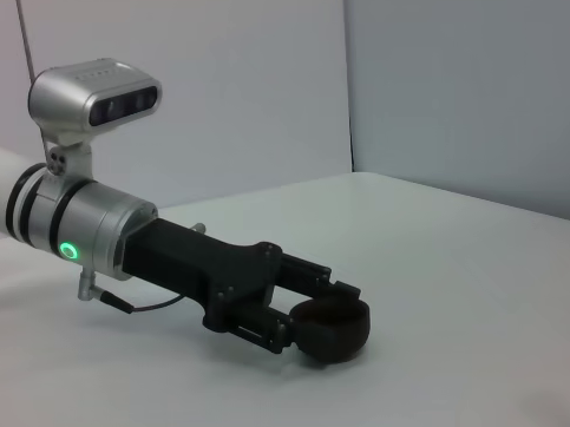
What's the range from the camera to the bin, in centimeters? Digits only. not in view
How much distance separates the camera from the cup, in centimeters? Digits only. 42.2
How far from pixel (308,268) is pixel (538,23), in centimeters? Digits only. 37.8
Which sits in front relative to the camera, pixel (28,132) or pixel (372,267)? pixel (372,267)
